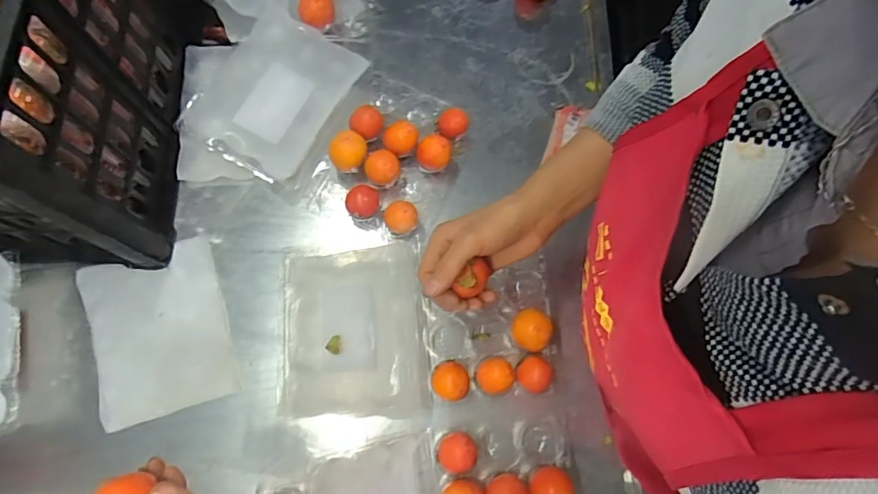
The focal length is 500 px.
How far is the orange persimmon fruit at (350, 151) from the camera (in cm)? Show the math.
Opposite edges: (348, 129), (348, 172)
Physical size ≈ 5.3 cm
Size in pixels = 172 - 129 = 43 px
Depth = focal length · physical size / size in pixels = 500 · 5.3 / 43 = 61.6 cm
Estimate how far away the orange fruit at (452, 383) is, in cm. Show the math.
Opposite edges: (450, 360), (450, 401)
Physical size ≈ 4.6 cm
Size in pixels = 401 - 360 = 41 px
Depth = focal length · physical size / size in pixels = 500 · 4.6 / 41 = 56.1 cm
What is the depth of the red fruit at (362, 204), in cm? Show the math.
Opposite edges: (344, 201), (380, 201)
Physical size ≈ 4.3 cm
Size in pixels = 380 - 344 = 36 px
Depth = focal length · physical size / size in pixels = 500 · 4.3 / 36 = 59.7 cm
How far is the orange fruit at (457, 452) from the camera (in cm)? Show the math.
Opposite edges: (457, 430), (457, 475)
Physical size ≈ 4.7 cm
Size in pixels = 475 - 430 = 45 px
Depth = focal length · physical size / size in pixels = 500 · 4.7 / 45 = 52.2 cm
